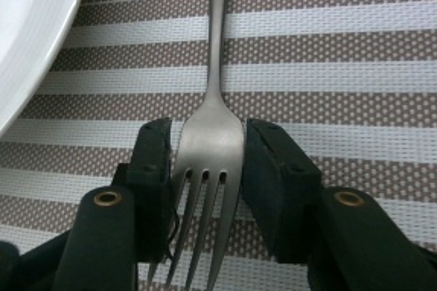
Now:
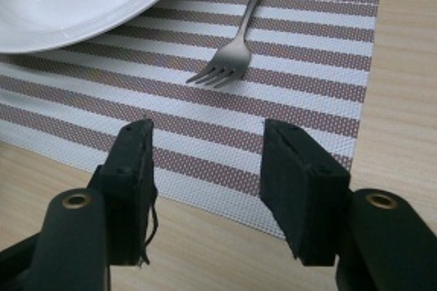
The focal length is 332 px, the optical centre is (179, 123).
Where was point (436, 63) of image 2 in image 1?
out of view
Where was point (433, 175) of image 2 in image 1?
out of view
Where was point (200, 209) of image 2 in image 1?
out of view
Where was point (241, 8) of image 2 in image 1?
[196, 23]
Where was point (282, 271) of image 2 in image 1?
out of view
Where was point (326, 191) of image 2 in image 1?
on the gripper
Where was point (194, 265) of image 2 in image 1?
out of view
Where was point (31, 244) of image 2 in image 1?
on the gripper
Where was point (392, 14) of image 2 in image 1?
out of view
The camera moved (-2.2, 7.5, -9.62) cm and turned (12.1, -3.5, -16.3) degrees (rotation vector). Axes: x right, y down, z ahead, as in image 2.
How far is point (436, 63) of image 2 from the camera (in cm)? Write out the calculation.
Same point in image 1: out of view, so can't triangulate
Depth by eye ~ 17.9 cm
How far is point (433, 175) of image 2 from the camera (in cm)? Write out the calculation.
Same point in image 1: out of view, so can't triangulate
Depth by eye ~ 14.8 cm
